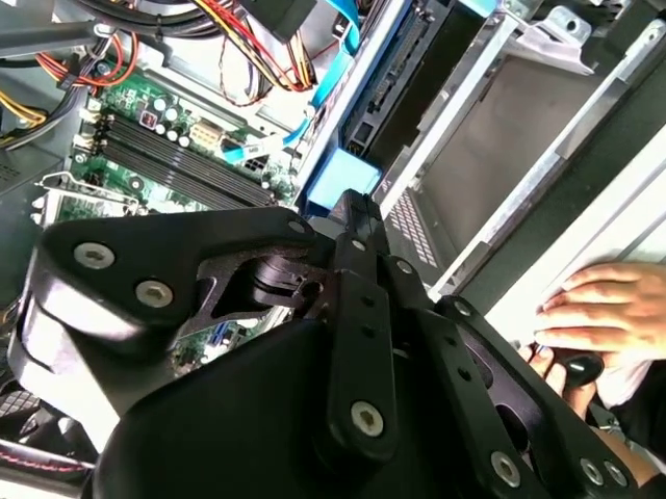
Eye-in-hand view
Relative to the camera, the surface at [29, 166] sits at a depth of 0.30 metres.
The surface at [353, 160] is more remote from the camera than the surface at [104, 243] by 0.10 metres.
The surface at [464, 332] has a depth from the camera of 0.11 metres.
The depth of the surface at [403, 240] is 0.23 metres.
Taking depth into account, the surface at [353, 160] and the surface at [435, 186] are 0.15 metres apart.
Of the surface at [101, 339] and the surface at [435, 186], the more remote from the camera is the surface at [435, 186].
